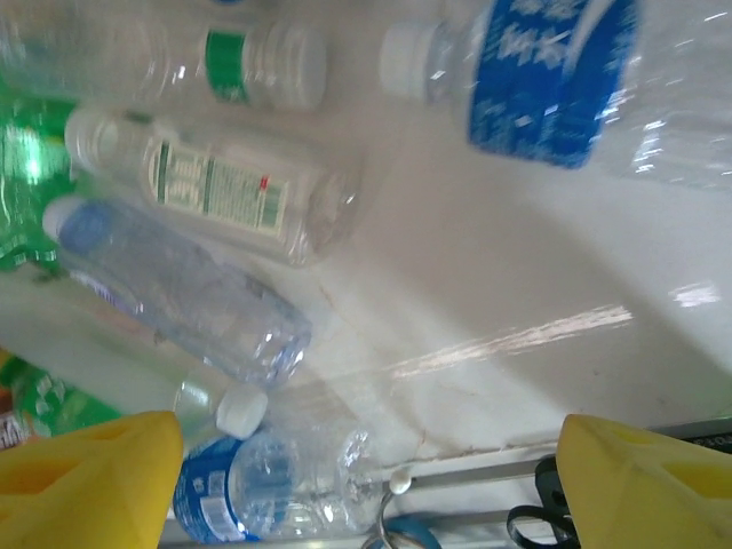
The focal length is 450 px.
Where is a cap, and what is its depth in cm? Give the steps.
Location: (407, 40)
Edges: (381, 52), (426, 61)
Size in the image = sqrt((426 - 381)^2 + (61 - 52)^2) = 46 px
Actual size ≈ 1.9 cm
Depth = focal length * actual size / size in the image = 450 * 1.9 / 46 = 18.6 cm
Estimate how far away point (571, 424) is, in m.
0.09
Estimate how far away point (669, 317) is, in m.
0.21
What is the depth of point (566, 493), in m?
0.09
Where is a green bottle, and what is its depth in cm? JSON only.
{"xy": [37, 165], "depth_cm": 27.0}
